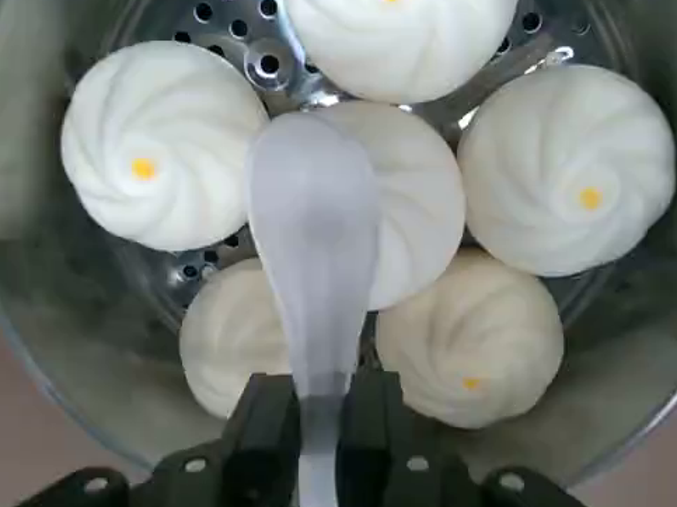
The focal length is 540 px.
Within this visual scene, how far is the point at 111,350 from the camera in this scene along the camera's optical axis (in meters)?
0.232

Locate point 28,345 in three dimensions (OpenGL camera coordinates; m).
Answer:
(-0.104, -0.031, -0.186)

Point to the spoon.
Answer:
(316, 241)

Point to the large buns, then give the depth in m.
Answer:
(566, 170), 0.173 m

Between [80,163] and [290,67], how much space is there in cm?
8.7

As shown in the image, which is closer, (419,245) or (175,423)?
(419,245)

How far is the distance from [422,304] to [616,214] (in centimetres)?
7.7

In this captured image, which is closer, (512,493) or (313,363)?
(512,493)

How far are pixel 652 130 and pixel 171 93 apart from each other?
16.3 centimetres

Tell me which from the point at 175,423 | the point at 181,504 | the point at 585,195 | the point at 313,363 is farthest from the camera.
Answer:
the point at 175,423

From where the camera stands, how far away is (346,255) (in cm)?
14.5

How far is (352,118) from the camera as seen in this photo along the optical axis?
18.8cm

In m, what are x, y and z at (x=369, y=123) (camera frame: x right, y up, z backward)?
(0.011, 0.045, -0.187)

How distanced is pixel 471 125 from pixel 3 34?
0.501 feet

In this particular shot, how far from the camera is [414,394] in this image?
223 millimetres

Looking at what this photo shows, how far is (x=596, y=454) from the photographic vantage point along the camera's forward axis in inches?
7.57

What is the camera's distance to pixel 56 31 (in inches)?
7.44

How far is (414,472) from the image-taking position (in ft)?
0.323

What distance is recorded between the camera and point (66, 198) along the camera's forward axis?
220 mm
